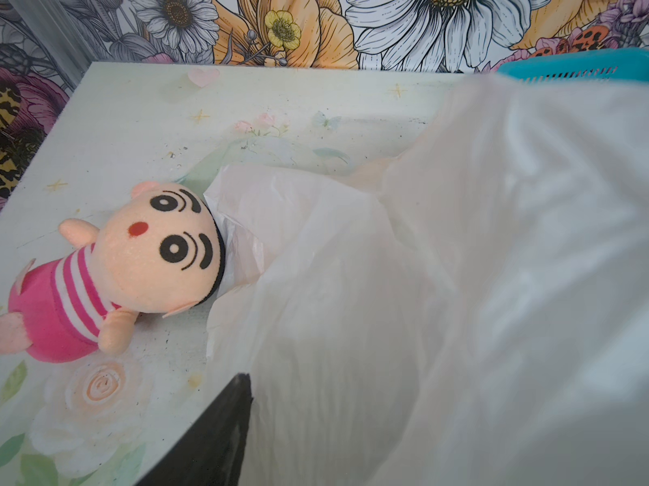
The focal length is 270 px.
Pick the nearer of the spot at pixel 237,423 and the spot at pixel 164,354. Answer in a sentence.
The spot at pixel 237,423 is closer.
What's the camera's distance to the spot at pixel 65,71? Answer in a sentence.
The depth is 47.5 cm.
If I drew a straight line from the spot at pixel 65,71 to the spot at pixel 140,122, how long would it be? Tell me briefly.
Best guess: 19.0 cm.
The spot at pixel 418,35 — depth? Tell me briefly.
Around 46.2 cm.
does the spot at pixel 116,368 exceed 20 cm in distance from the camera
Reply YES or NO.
YES
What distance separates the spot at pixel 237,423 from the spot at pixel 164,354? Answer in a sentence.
The distance is about 24.0 cm.
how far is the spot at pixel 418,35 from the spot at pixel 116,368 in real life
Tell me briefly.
Looks like 60.9 cm.
